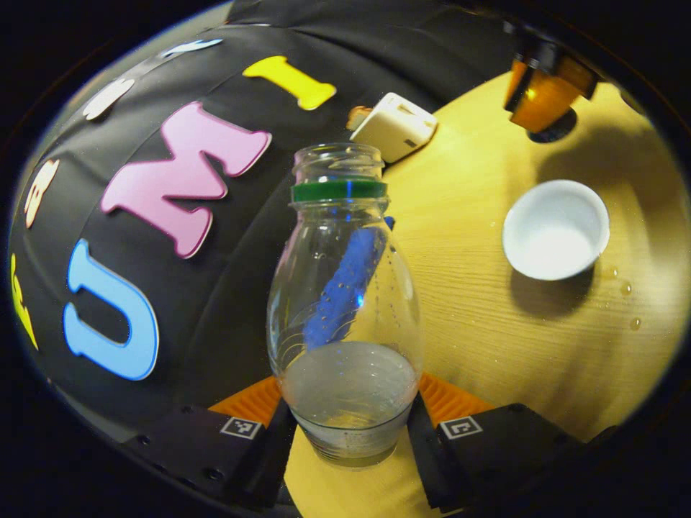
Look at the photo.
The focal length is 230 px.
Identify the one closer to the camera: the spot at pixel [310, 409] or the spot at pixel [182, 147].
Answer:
The spot at pixel [310, 409].
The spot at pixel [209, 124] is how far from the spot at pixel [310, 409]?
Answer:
About 48.3 centimeters.
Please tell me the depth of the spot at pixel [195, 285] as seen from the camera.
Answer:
About 31.0 centimeters.
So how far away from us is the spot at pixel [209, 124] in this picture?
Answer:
About 29.6 centimeters.
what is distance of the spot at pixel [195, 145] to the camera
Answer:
About 29.1 centimeters.
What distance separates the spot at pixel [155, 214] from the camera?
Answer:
About 27.4 centimeters.
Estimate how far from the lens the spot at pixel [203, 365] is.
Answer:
About 31.4 centimeters.
